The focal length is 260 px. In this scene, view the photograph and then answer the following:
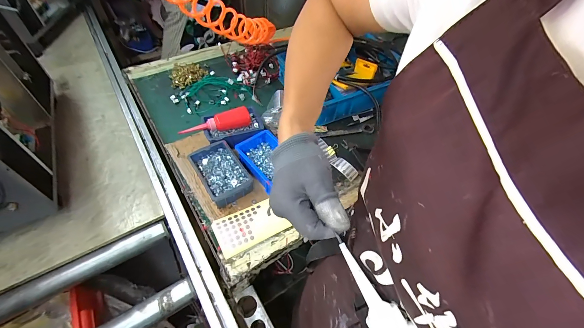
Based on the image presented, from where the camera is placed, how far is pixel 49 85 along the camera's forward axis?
30.44 inches

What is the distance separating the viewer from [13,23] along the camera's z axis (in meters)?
0.819

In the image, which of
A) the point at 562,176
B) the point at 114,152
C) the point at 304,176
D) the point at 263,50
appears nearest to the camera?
the point at 562,176

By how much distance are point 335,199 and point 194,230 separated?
1.371 feet

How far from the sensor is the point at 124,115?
2.495ft

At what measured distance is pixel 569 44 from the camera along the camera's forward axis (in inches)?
5.32

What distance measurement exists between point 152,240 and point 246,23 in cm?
57.8

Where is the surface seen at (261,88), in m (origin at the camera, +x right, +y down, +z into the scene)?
(-0.097, -0.236, 0.828)

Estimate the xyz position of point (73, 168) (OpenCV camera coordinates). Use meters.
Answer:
(-0.523, 0.010, 0.632)

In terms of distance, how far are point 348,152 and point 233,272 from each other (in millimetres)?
404

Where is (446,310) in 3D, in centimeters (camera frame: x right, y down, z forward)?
(8.2, 7.8, 14.1)

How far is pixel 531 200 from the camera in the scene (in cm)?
11.4

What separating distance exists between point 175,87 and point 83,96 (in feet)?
0.853

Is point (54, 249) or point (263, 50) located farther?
point (263, 50)

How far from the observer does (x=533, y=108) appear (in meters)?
0.125

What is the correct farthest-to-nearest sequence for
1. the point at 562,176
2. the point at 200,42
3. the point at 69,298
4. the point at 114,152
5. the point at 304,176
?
the point at 200,42, the point at 114,152, the point at 69,298, the point at 304,176, the point at 562,176

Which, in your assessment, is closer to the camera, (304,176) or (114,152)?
(304,176)

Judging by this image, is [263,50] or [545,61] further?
[263,50]

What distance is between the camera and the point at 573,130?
0.346 ft

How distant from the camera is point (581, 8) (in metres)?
0.133

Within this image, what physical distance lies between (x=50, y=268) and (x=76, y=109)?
1.546ft

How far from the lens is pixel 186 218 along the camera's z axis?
585 mm

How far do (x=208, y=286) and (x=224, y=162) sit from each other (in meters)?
0.264
